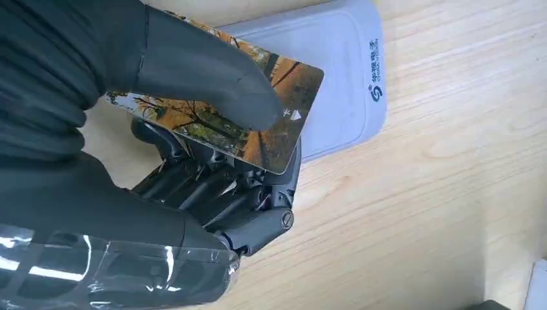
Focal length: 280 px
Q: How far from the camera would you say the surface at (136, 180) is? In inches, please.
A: 7.1
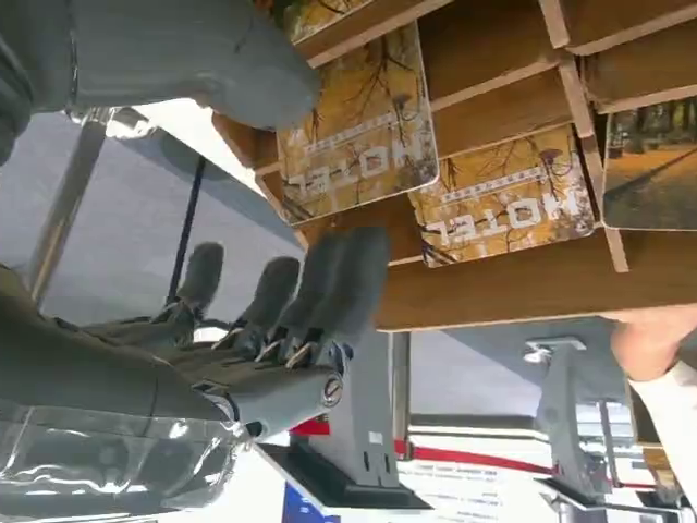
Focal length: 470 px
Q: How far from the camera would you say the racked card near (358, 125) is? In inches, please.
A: 5.5
